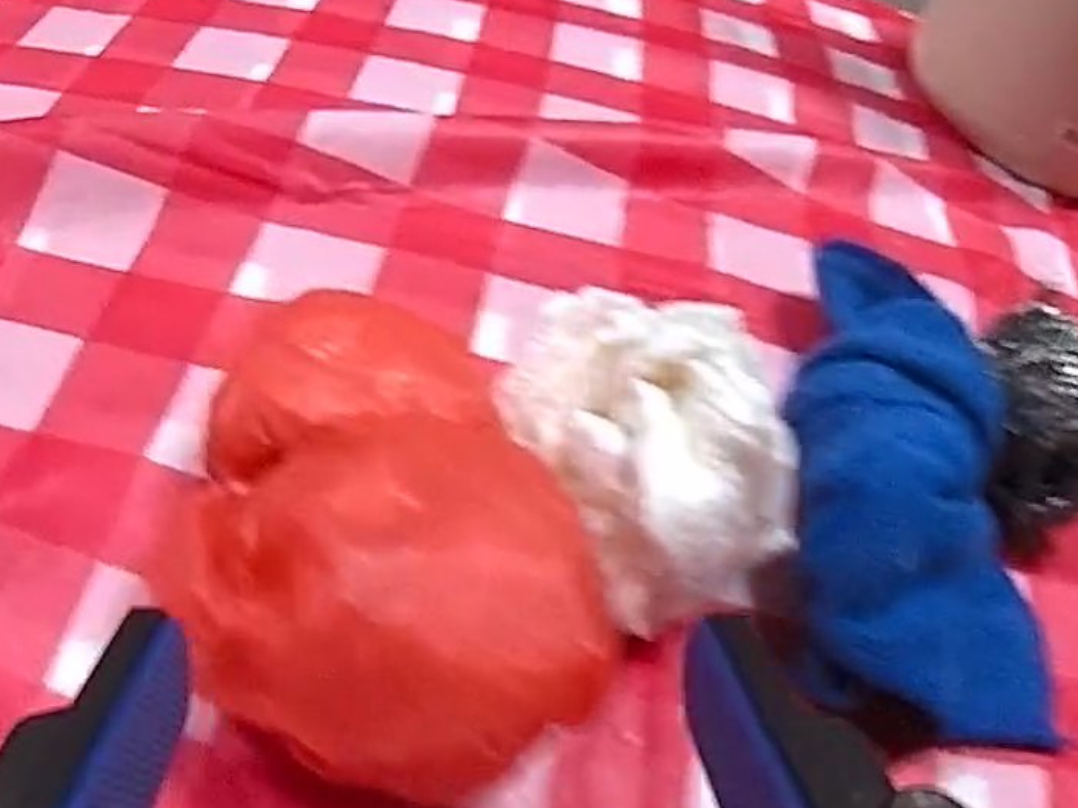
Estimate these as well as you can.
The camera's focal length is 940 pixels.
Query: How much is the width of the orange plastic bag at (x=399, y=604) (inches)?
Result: 2.6
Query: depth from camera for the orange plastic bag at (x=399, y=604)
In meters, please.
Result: 0.131
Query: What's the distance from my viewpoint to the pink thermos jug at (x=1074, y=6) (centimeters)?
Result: 28.9
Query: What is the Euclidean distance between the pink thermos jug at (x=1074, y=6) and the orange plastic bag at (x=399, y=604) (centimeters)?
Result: 35.8
